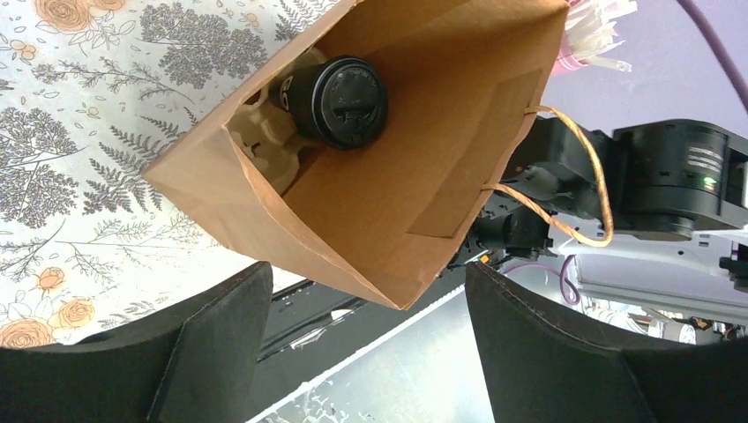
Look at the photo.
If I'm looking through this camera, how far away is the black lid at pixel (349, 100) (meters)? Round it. Its depth is about 0.37 m.
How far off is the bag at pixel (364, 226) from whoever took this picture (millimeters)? That's 308 mm.
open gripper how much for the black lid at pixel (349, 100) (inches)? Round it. 3 in
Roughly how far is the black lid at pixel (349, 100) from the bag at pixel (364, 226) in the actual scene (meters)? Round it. Roughly 0.13 m in a straight line.
